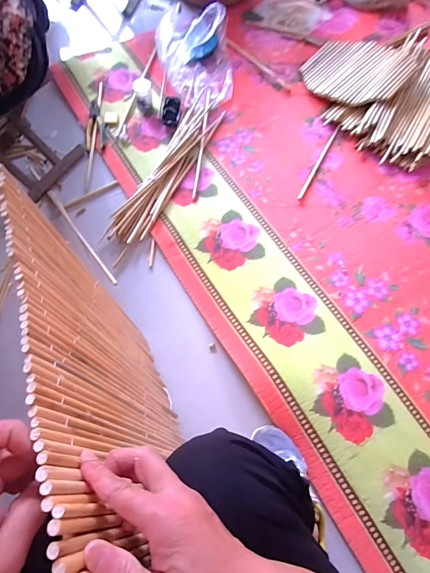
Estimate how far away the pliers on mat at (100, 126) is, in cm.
105.9
